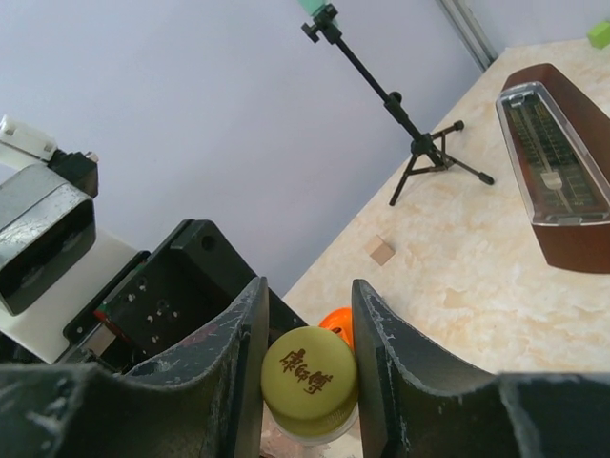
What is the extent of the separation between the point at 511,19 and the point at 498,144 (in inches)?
10.91

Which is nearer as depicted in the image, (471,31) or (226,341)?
(226,341)

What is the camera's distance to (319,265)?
764 mm

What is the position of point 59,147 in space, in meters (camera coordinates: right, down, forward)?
(-0.383, -0.127, 0.660)

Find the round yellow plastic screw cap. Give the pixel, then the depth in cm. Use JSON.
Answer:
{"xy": [309, 379], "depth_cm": 11.7}

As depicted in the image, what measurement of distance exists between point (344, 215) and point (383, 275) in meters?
0.25

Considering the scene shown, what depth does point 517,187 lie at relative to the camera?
53.3cm

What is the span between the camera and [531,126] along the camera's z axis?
32.8cm

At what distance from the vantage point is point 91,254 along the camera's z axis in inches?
7.23

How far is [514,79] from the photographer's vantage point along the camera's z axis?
0.33 metres

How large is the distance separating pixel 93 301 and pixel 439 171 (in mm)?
594

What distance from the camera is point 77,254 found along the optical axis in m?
0.17

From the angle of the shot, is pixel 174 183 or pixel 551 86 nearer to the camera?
pixel 551 86

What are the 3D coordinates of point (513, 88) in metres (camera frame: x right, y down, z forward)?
(0.169, -0.114, 0.324)

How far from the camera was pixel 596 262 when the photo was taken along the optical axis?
0.37 metres

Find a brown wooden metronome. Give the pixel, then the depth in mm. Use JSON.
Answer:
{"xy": [579, 182], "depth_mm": 336}

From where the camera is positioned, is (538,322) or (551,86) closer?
(551,86)

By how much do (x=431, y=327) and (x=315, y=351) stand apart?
40.6 cm

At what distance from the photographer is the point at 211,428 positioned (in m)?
0.07
